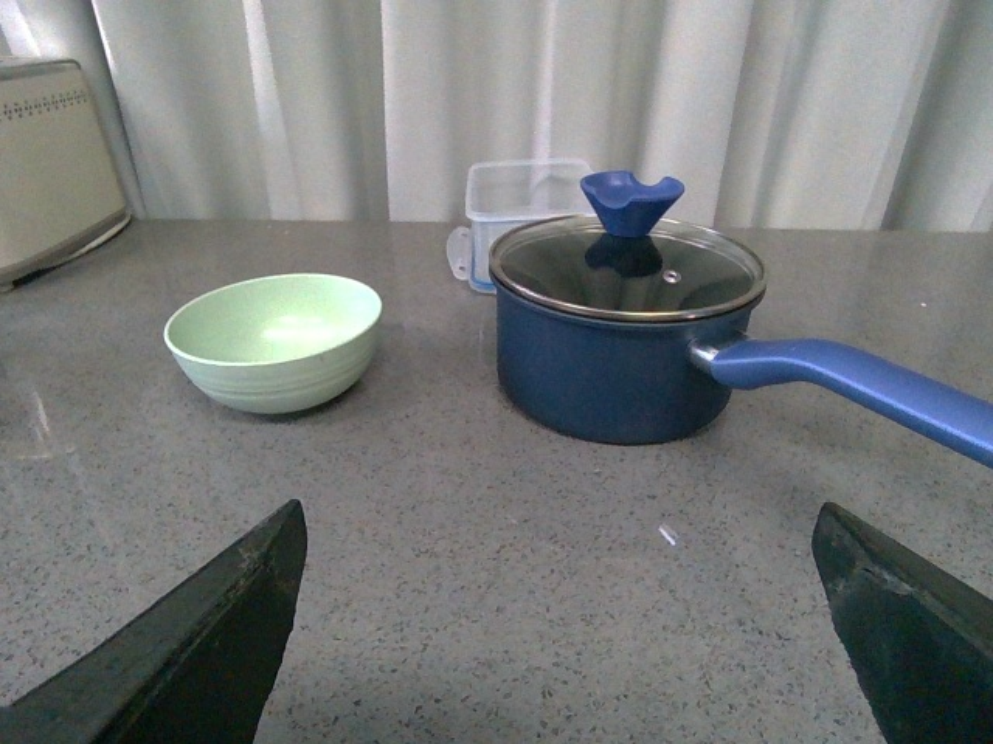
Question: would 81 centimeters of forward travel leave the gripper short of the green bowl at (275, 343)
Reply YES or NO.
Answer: NO

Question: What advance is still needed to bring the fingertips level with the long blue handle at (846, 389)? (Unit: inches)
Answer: 5.8

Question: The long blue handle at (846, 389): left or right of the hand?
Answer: right

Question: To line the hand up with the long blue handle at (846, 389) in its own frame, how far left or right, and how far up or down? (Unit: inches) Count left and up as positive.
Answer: [-5.5, -2.5]

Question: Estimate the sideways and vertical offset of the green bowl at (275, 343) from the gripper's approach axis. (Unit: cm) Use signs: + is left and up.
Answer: [17.0, -13.2]

